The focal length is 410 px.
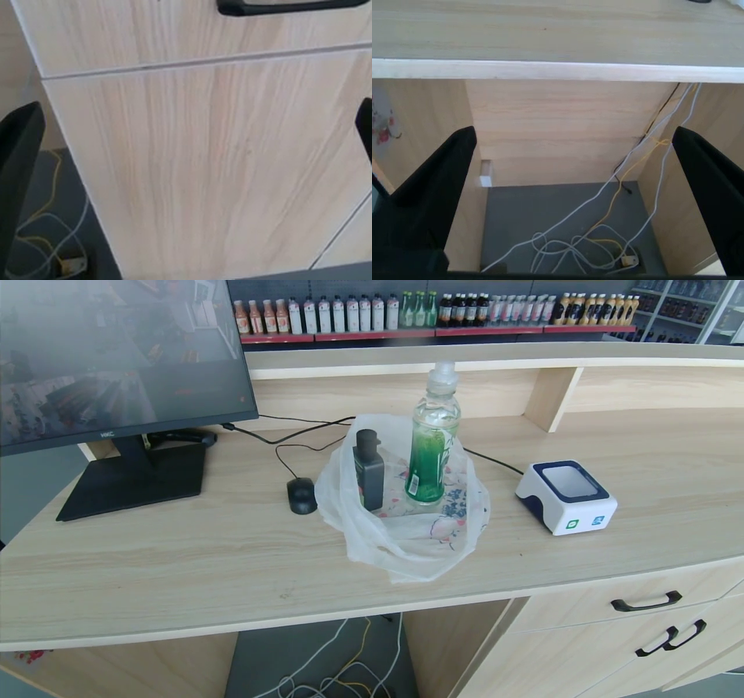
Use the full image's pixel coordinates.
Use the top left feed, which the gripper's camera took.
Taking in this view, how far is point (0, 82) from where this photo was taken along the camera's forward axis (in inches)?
40.07

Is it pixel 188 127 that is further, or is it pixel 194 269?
pixel 194 269

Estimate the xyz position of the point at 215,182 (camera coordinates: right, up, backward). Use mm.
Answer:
(45, -65, -621)

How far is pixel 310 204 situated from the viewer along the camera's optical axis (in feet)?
2.481

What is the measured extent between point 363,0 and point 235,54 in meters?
0.124

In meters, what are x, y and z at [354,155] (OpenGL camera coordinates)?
(0.253, -0.023, -0.622)

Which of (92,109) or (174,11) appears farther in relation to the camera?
(92,109)

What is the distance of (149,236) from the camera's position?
2.405ft

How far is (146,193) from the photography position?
612 millimetres

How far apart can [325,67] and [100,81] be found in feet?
0.804

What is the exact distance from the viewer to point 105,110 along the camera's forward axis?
44.7cm

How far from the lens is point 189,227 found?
28.95 inches

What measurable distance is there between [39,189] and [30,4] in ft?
3.196

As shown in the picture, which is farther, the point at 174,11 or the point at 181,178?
the point at 181,178

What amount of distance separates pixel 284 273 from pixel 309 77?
0.730 m

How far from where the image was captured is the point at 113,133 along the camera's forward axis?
486 millimetres

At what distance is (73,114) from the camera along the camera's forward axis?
1.449ft
